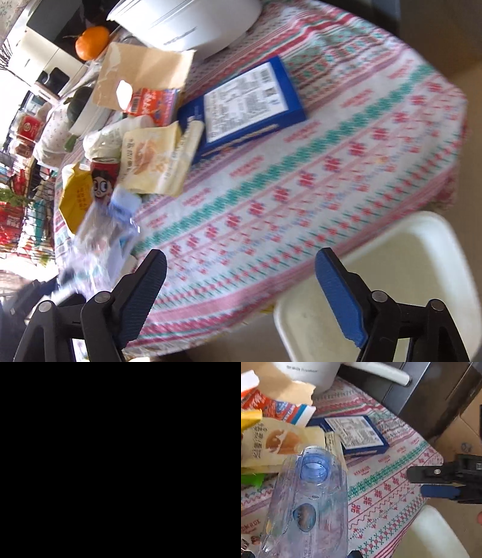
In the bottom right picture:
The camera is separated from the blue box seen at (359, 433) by 37.8 centimeters.
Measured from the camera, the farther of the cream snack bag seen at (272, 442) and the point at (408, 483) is the point at (408, 483).
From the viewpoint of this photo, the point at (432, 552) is 48.2 centimeters away.
